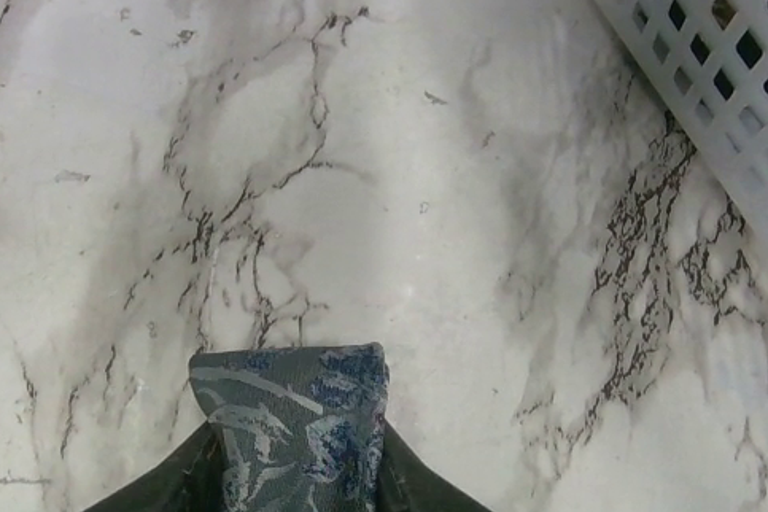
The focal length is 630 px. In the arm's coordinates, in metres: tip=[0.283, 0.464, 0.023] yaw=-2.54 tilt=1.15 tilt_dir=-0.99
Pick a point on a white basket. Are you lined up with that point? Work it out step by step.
White basket: pixel (724, 37)
Where the gripper would land if it went straight down: (300, 432)
Gap right in the image ≈ 0.091 m
Gap up in the image ≈ 0.079 m
Image right, in the arm's axes = (cos(yaw), sin(yaw)) = (cos(-2.54), sin(-2.54)) = (-0.824, -0.566)
Image up, in the arm's axes = (-sin(yaw), cos(yaw)) = (0.566, -0.824)
Move = gap right * image right + gap up * image up = 0.091 * (-0.824, -0.566) + 0.079 * (0.566, -0.824) = (-0.030, -0.117) m
New position = tip + move = (0.283, 0.464) + (-0.030, -0.117) = (0.253, 0.347) m
Length of the move = sqrt((-0.030)^2 + (-0.117)^2) = 0.121 m
Lined up (within 0.02 m)? 0.121 >= 0.02, so no
